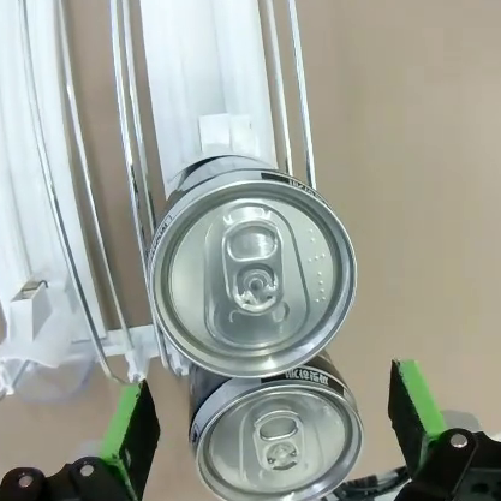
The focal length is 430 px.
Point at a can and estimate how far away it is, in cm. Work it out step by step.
Position in the image: (252, 257)
Edge pixels: (202, 367), (296, 180)
Apparent size = sqrt((296 - 202)^2 + (367 - 180)^2) = 209 px
True size ≈ 5.6 cm
Distance = focal length * true size / apparent size = 430 * 5.6 / 209 = 11.5 cm
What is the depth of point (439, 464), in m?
0.09
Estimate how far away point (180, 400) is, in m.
0.28
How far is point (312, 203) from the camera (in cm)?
10.8
